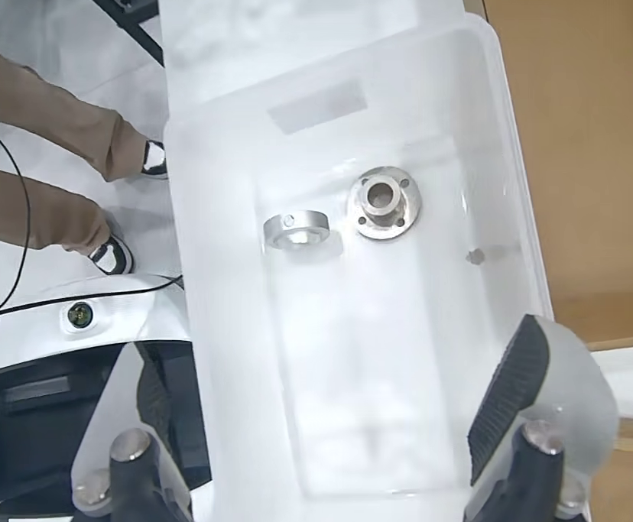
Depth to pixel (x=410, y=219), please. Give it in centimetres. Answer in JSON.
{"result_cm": 28.7}
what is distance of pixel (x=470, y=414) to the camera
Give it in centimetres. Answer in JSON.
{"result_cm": 25.5}
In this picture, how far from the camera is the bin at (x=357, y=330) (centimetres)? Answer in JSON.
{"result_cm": 29.1}
